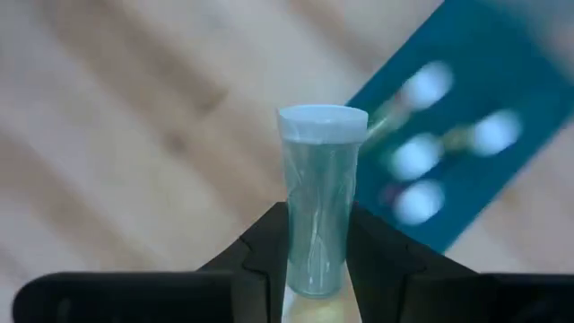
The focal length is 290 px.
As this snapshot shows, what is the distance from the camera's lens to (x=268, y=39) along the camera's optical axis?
0.902ft

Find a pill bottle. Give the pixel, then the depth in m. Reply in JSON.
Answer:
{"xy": [320, 206], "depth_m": 0.095}

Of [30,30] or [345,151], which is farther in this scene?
[30,30]

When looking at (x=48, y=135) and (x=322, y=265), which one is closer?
(x=322, y=265)

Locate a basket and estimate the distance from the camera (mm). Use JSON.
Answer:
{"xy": [466, 107], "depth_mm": 266}

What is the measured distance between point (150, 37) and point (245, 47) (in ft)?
0.299

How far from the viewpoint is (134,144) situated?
0.903 feet

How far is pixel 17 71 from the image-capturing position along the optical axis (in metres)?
0.276

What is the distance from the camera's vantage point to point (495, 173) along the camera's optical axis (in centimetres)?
21.6

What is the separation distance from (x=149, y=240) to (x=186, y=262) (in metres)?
0.042

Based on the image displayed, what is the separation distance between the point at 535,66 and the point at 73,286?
0.308 m

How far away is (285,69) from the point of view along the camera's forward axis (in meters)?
0.275

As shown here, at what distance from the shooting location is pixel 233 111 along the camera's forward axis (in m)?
0.275

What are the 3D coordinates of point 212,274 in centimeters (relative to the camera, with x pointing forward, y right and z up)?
(3.6, -1.0, -1.4)

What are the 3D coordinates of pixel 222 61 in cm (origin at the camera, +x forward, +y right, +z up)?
(27.5, -6.3, 9.6)

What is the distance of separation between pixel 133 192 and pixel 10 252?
13.1 cm

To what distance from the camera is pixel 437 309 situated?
0.162 ft

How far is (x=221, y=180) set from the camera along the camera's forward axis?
275mm
